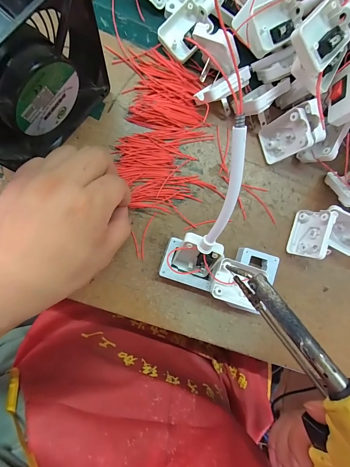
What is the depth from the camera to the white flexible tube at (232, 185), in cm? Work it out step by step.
Edge pixels: (244, 116), (203, 253)
True span parallel to the image plane: about 10.2 cm
Apparent span = sqrt((244 - 203)^2 + (253 - 116)^2) = 143 px
Focal length: about 250 px
Distance from the camera = focal length * true span / apparent span = 250 * 10.2 / 143 = 17.8 cm
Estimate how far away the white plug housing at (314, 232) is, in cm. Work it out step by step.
Edge pixels: (321, 210), (308, 258)
True span parallel to the image plane: about 5.0 cm
Apparent span = sqrt((321 - 308)^2 + (258 - 210)^2) = 50 px
Distance from the camera = focal length * true span / apparent span = 250 * 5.0 / 50 = 25.0 cm
